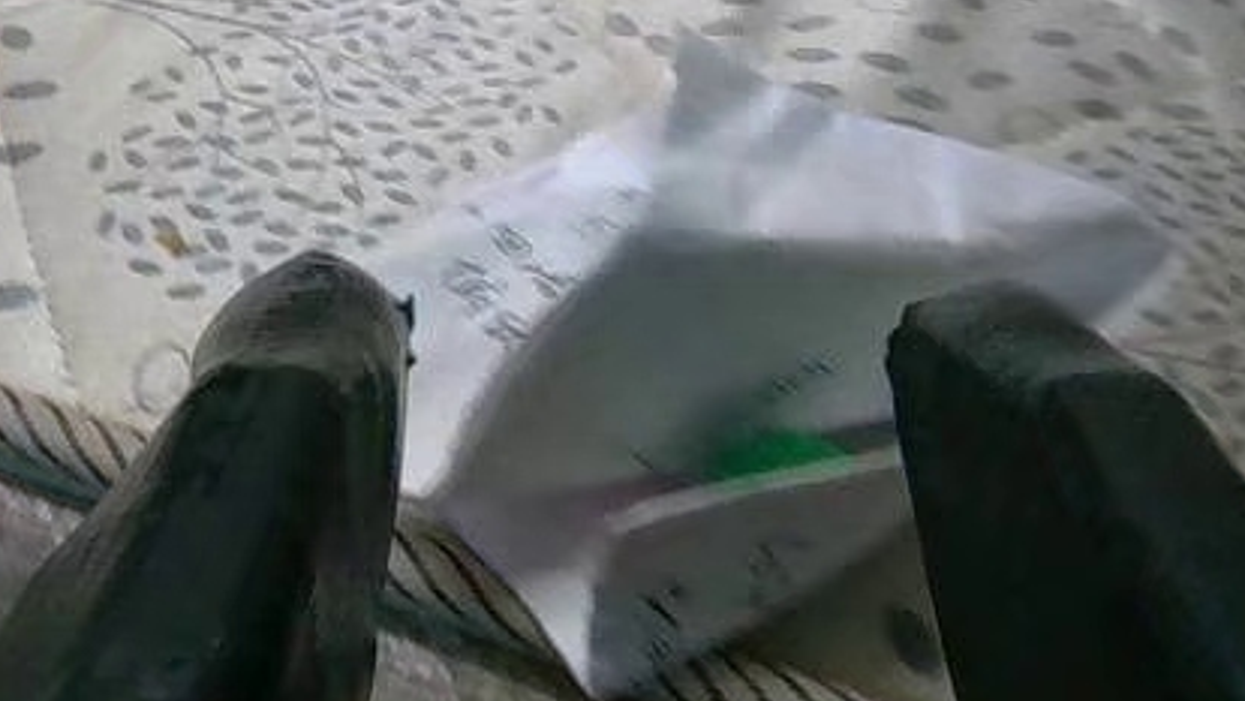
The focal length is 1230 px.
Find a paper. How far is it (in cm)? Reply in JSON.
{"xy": [693, 284], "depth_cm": 12.0}
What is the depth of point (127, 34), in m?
0.217
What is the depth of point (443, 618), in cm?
14.1
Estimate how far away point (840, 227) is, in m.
0.124
